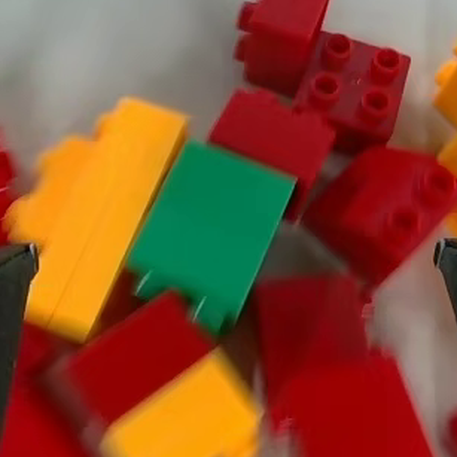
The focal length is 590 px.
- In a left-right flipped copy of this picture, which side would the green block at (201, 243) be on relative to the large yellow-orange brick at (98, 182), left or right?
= left
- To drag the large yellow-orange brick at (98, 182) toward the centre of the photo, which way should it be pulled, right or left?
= right
